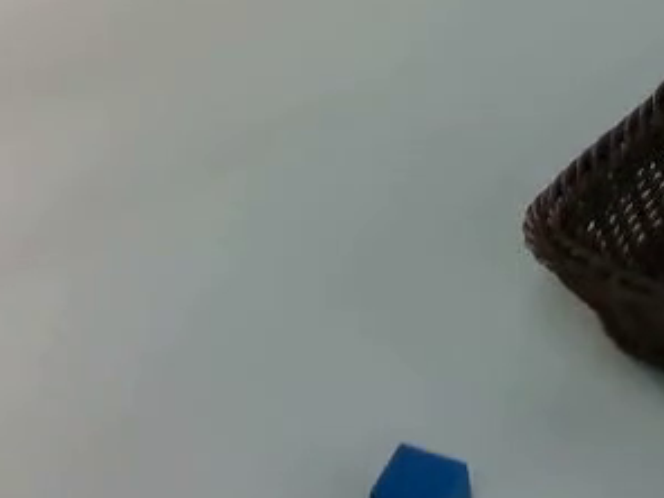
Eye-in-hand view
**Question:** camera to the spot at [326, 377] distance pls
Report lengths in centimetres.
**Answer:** 59.4cm.

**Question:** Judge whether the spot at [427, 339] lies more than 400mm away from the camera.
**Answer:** Yes.

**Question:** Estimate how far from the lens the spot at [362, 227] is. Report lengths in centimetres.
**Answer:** 66.6cm.

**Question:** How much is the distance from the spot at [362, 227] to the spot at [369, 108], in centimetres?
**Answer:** 9.7cm.

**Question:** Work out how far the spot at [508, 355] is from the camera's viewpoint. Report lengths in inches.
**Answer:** 23.3in.

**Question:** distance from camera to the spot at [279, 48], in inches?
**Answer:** 31.1in.

